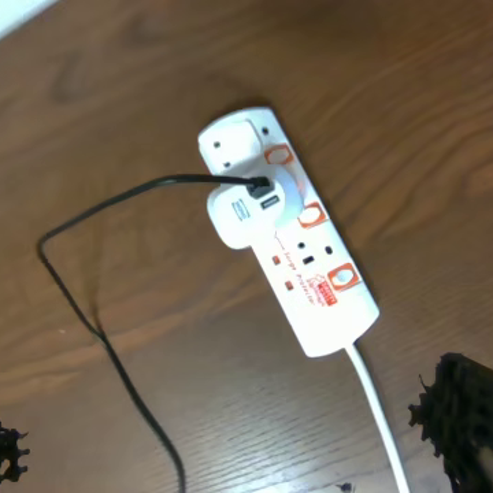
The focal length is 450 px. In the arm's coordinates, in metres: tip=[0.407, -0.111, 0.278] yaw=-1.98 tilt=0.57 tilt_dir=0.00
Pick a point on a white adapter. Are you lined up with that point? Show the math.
White adapter: pixel (273, 221)
Where the gripper would land: (282, 316)
Error right in the picture ≈ -0.003 m
Error up in the picture ≈ 0.074 m
Picture right, in the arm's axes = (cos(yaw), sin(yaw)) = (cos(-1.98), sin(-1.98)) = (-0.398, -0.917)
Picture up, in the arm's axes = (-sin(yaw), cos(yaw)) = (0.917, -0.398)
Move = error right × picture right + error up × picture up = -0.003 × (-0.398, -0.917) + 0.074 × (0.917, -0.398) = (0.069, -0.027) m
Goal = tip + move = (0.407, -0.111) + (0.069, -0.027) = (0.476, -0.138) m
Distance to move = √(0.069² + (-0.027)²) = 0.074 m
Lined up (within 0.02 m)? 0.074 ≥ 0.02, so no
